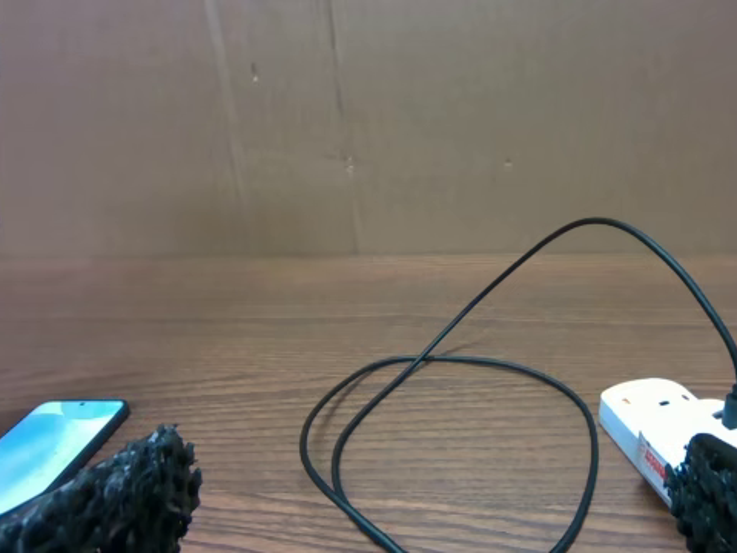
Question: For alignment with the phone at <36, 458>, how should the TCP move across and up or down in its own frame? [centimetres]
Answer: left 27.8 / down 18.3

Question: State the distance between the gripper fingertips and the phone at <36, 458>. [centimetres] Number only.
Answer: 37.9

